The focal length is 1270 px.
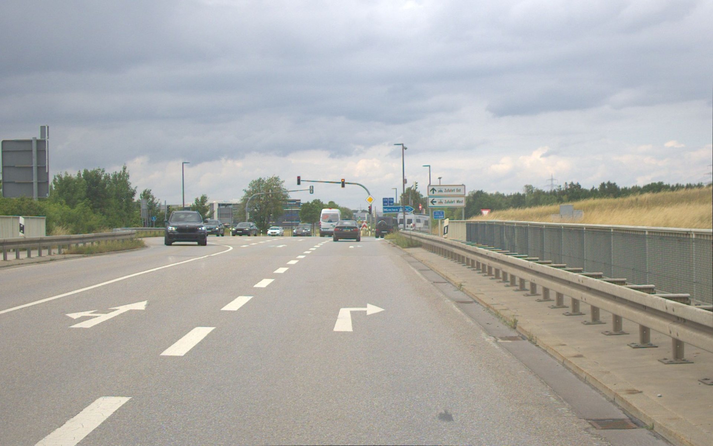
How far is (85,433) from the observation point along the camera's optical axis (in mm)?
8806

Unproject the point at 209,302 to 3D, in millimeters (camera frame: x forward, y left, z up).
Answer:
(21576, 2460, -1417)

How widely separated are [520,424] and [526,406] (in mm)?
965

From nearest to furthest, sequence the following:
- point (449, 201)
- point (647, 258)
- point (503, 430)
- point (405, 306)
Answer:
point (503, 430)
point (647, 258)
point (405, 306)
point (449, 201)

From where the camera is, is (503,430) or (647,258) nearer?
(503,430)

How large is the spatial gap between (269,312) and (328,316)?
1195mm

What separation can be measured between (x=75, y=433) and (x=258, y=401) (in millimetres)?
1881

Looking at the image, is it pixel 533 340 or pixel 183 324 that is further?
pixel 183 324

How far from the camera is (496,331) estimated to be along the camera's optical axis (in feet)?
54.2

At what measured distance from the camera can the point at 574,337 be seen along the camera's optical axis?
14769mm

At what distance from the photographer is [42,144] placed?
203ft

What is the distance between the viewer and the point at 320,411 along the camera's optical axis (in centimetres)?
985

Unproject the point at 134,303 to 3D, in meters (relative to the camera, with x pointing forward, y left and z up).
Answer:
(21.40, 3.69, -1.42)

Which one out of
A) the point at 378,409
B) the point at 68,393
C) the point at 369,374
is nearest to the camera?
the point at 378,409

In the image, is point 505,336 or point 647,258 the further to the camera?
point 647,258

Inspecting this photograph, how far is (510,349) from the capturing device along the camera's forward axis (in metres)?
14.4

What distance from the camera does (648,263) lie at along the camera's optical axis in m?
17.0

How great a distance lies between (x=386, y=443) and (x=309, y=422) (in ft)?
3.69

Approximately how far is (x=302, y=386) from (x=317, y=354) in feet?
8.43

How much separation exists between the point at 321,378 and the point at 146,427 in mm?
2854

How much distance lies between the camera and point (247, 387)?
36.6 feet

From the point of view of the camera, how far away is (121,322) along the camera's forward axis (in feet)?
58.2

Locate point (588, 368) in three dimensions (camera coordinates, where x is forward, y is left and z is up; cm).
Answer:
(1197, -221, -140)
